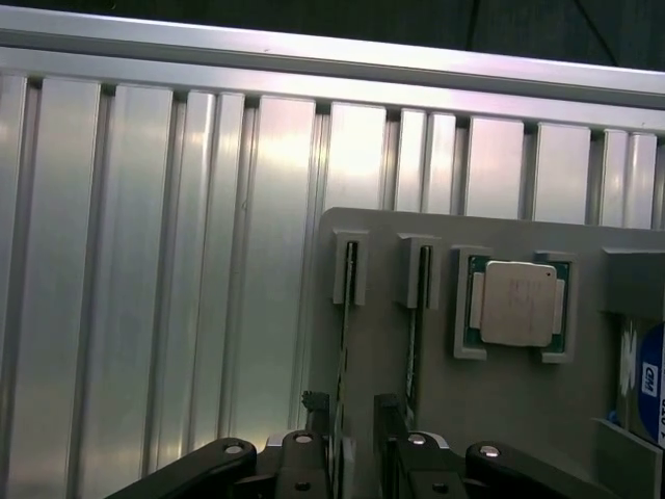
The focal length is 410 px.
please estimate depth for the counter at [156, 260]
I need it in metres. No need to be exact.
Estimated at 0.22 metres.
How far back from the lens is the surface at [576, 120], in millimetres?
Looks like 234 millimetres.
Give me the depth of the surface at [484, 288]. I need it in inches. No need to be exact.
Its depth is about 8 inches.
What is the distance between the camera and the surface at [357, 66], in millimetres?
I'd estimate 230 millimetres.
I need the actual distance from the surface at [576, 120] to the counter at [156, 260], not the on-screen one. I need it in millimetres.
My estimate is 251 millimetres.
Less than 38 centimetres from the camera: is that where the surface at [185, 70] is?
Yes
